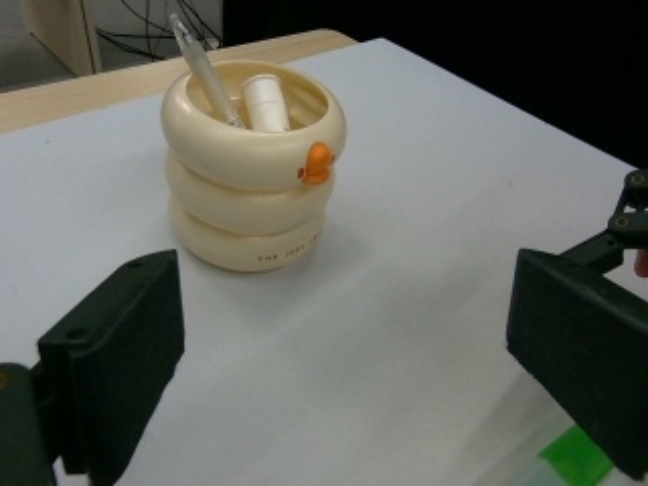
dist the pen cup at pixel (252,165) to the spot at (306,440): 5.4 inches
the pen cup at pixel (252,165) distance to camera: 8.3 inches
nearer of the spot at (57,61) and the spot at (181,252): the spot at (181,252)
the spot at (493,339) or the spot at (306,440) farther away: the spot at (493,339)
